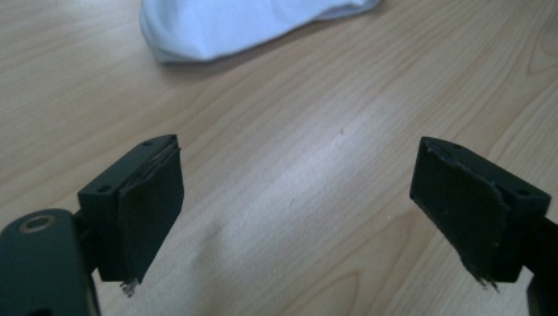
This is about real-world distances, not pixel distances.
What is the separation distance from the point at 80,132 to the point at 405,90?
19.1 centimetres

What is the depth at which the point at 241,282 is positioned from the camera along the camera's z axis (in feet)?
0.402

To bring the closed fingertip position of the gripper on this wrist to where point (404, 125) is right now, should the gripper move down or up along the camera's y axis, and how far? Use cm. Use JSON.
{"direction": "up", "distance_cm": 2.1}

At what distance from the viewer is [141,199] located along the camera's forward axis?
7.4 cm

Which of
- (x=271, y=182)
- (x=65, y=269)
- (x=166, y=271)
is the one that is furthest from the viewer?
(x=271, y=182)

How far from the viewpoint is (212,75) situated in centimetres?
17.7

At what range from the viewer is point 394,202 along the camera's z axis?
14.3cm

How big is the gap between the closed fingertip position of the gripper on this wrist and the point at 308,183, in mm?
36

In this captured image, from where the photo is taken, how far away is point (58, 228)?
62 millimetres

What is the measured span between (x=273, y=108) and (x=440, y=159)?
0.330 feet

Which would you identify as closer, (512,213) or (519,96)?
(512,213)

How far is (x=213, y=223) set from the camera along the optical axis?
0.134 meters

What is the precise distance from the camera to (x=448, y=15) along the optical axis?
21.6 centimetres

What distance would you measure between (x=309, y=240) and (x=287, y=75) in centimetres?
10.2

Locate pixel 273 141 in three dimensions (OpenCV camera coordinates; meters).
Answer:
(-0.003, -0.009, 0.156)

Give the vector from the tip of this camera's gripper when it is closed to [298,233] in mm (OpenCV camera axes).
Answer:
(-1, 33, 22)

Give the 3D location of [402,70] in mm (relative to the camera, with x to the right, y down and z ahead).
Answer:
(80, -57, 186)

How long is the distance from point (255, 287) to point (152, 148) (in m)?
0.074

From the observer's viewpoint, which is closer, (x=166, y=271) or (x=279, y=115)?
(x=166, y=271)

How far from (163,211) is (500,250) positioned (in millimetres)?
89

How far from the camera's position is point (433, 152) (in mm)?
89

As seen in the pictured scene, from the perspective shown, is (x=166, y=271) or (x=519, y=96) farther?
(x=519, y=96)

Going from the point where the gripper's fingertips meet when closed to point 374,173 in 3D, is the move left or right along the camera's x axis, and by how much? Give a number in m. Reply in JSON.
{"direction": "right", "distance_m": 0.040}

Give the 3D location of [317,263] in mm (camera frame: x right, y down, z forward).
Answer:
(17, 47, 128)

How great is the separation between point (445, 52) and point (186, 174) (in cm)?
18.9

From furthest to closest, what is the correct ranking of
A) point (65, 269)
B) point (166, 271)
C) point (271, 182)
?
1. point (271, 182)
2. point (166, 271)
3. point (65, 269)

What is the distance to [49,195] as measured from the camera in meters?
0.137
